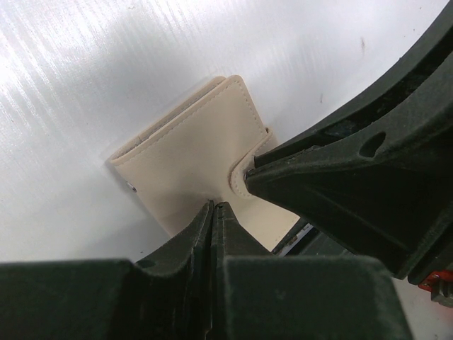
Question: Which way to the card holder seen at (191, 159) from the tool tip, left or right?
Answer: Left

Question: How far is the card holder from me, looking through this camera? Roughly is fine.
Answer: 6 inches

